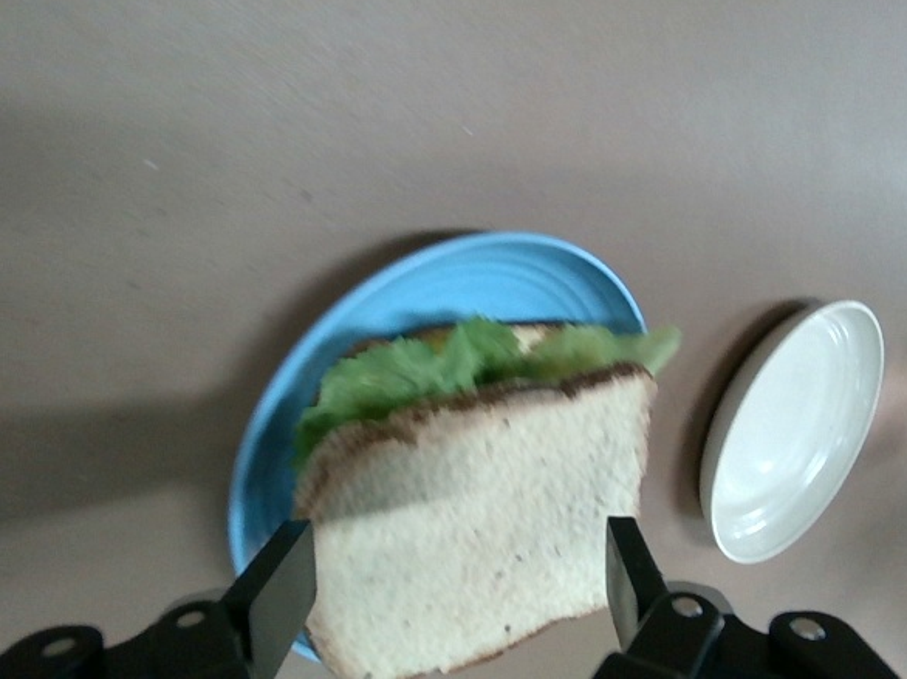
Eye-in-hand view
How far forward is the lettuce near (465, 358), measured from the fingertips along where the gripper points, in centimetres? Number only.
6
On the wrist camera, does the arm need to shift up or down to be pointed dead at the lettuce near (465, 358)?
up
Tool tip moves 1 centimeter along its heading. Still short of the top slice near (480, 511) afterwards? Return a boolean.
True
